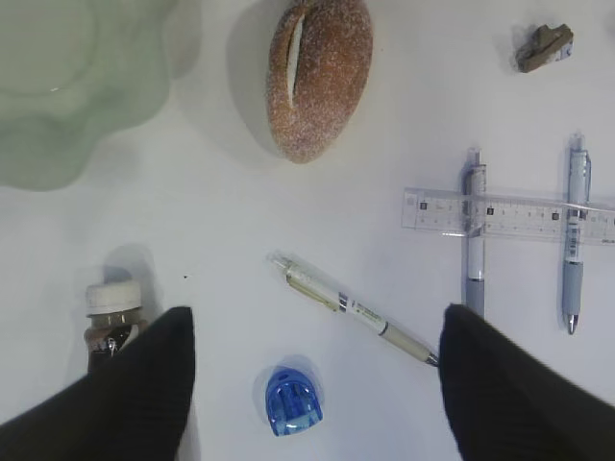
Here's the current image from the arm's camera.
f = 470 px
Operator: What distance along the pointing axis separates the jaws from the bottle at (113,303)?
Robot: 5.9 inches from the fingertips.
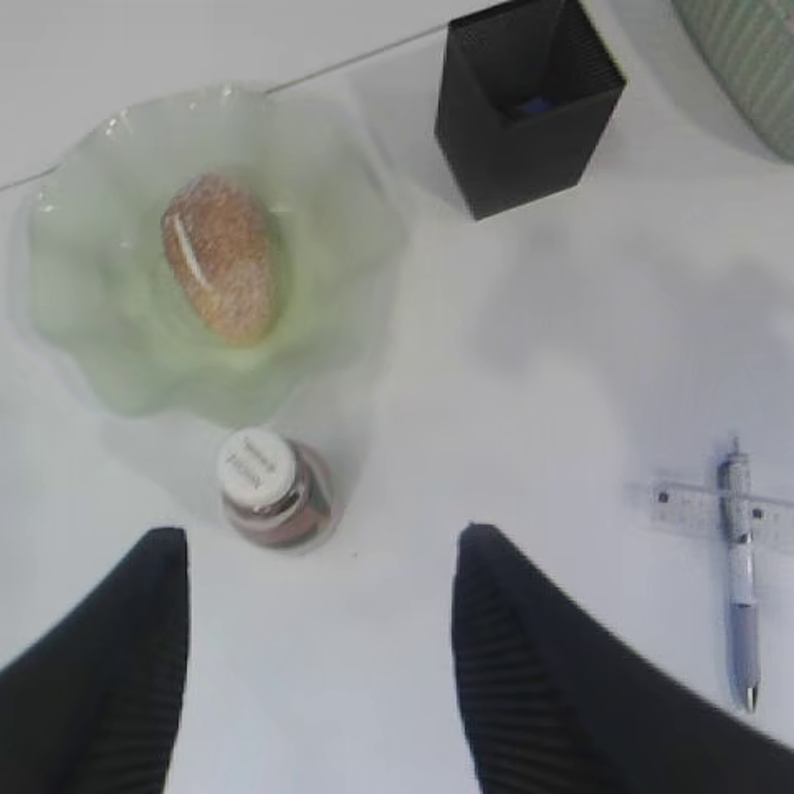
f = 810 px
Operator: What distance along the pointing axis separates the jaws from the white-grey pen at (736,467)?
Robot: 12.1 inches from the fingertips.
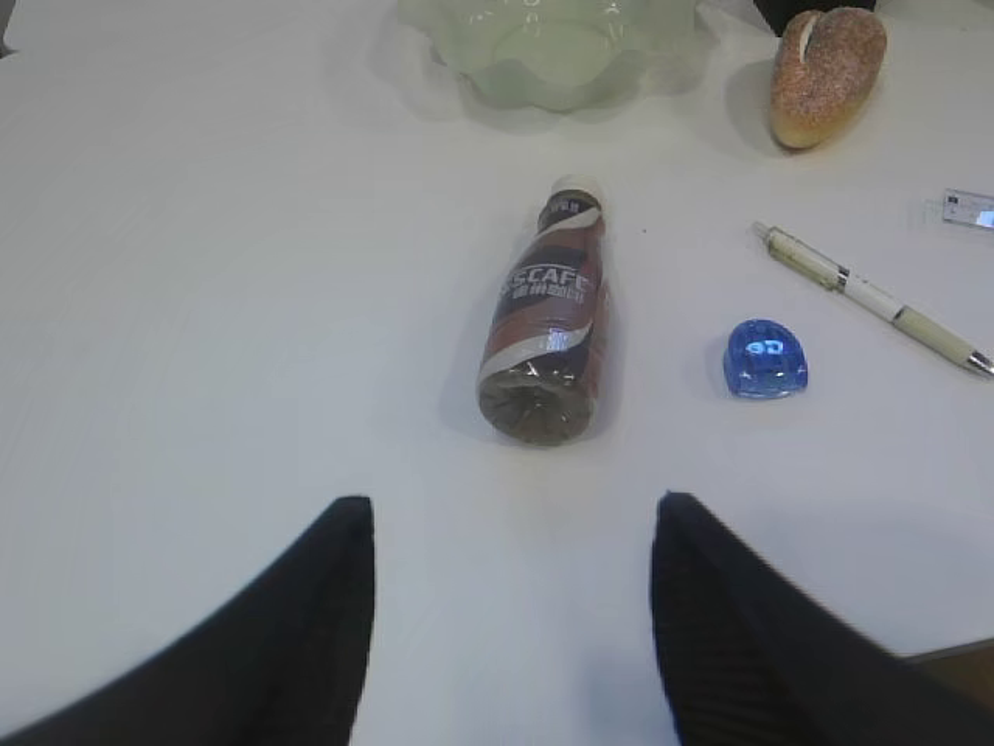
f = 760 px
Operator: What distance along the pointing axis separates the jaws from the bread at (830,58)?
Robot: 15.3 inches from the fingertips.
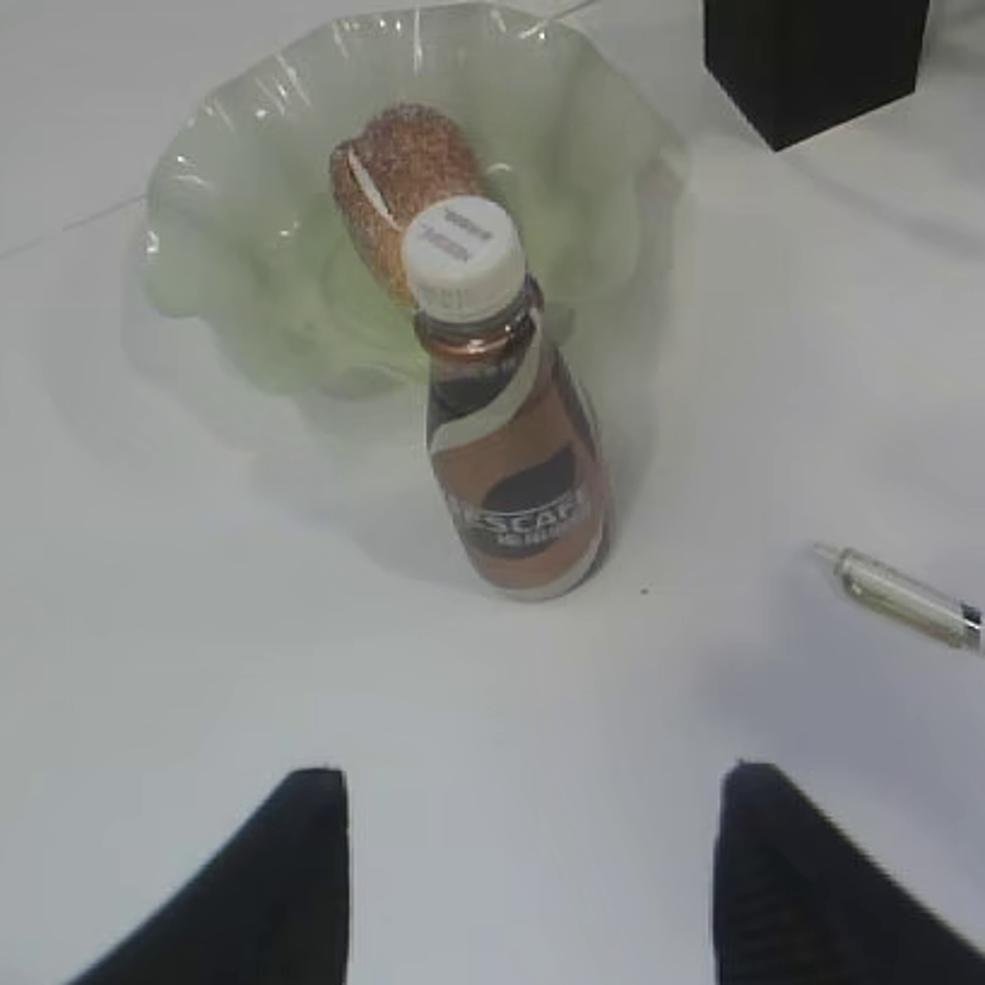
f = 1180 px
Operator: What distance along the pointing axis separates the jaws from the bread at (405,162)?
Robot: 15.6 inches from the fingertips.
